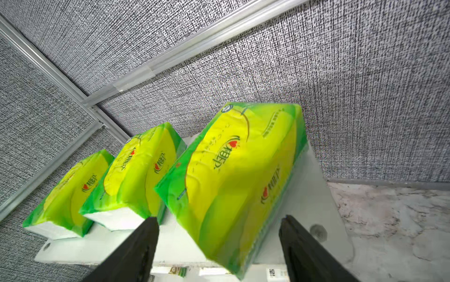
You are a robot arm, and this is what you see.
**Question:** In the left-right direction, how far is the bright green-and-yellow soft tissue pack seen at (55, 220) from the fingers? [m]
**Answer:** 0.25 m left

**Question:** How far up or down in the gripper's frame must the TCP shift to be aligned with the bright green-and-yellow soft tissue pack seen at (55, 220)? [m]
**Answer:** 0.12 m down

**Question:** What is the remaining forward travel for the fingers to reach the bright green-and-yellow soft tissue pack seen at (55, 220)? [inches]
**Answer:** 4 in

